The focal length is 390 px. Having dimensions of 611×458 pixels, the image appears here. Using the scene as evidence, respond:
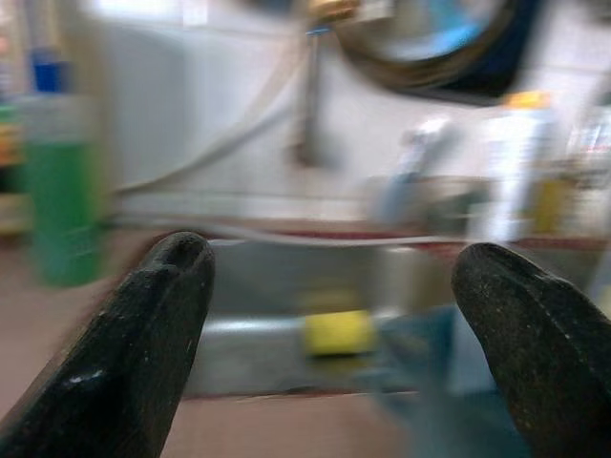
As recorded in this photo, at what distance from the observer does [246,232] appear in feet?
1.813

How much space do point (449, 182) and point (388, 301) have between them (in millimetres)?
202

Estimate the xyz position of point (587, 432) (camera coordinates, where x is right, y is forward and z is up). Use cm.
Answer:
(4.4, 6.0, -3.3)

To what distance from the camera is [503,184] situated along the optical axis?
58.4 centimetres

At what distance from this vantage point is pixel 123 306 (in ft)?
0.215

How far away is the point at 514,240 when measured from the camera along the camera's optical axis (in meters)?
0.614

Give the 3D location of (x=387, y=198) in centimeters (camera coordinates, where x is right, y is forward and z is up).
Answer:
(12.1, 58.6, 4.2)

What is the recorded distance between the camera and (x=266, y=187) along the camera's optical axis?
0.619m

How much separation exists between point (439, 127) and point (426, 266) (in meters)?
0.201

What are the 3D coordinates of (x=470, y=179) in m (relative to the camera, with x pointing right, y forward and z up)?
(0.267, 0.629, 0.077)

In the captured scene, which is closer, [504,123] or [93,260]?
[93,260]

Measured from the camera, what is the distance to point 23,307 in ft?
1.058

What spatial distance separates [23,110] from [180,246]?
31.5 cm

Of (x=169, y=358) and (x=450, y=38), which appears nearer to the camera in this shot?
(x=169, y=358)

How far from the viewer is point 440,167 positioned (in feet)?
2.137

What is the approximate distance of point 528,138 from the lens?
55.4cm

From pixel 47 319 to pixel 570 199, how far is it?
2.542ft

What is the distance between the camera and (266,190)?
0.620 metres

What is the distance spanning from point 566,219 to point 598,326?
746mm

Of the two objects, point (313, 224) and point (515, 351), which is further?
point (313, 224)

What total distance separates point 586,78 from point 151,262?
0.805 metres

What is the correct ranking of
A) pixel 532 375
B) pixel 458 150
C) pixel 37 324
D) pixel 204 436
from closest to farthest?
pixel 532 375 < pixel 204 436 < pixel 37 324 < pixel 458 150

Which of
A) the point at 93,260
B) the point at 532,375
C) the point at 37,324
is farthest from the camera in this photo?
the point at 93,260
